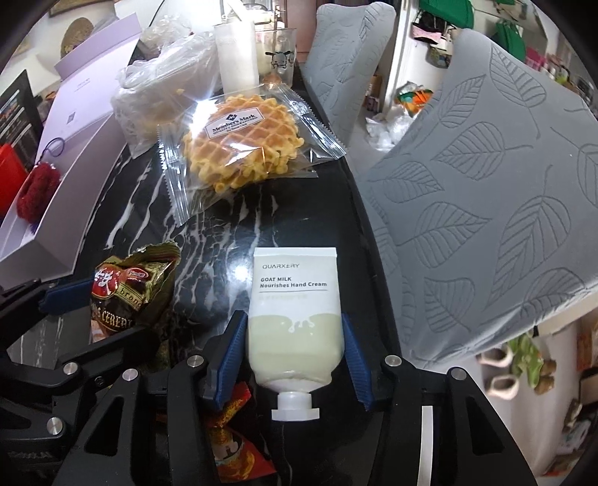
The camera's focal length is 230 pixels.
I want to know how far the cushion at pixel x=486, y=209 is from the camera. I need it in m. 0.224 m
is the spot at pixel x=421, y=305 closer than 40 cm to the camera yes
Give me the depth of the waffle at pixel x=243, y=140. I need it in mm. 136 mm
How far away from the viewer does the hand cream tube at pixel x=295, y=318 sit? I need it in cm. 11.2 cm
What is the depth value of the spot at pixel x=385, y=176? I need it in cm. 41.2 cm
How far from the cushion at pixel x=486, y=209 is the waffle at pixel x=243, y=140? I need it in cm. 30.4 cm
